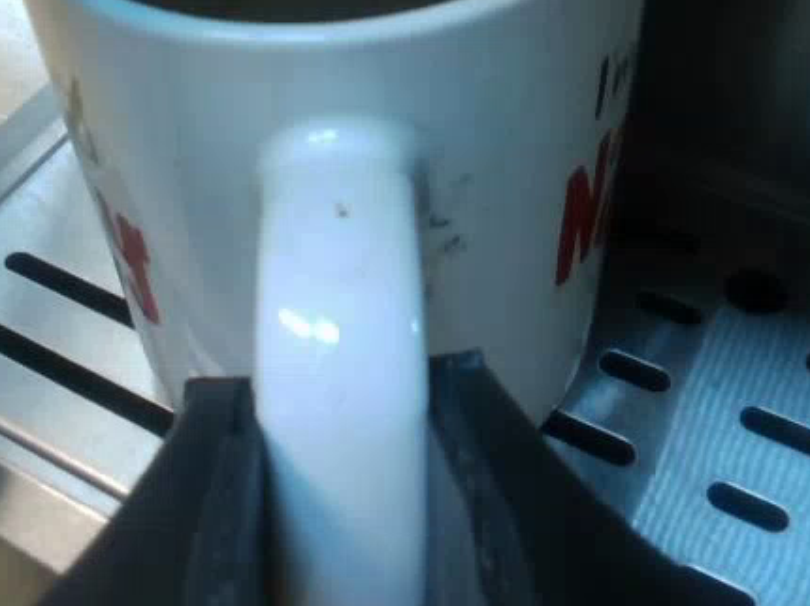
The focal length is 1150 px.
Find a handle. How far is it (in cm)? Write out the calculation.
Location: (343, 360)
Edge pixels: (255, 371), (426, 371)
Size in pixels = 426 - 255 = 171 px
Physical size ~ 1.6 cm
Depth = focal length * physical size / size in pixels = 1150 * 1.6 / 171 = 10.8 cm
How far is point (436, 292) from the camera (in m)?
0.14
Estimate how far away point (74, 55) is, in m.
0.13
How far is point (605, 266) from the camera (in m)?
0.21
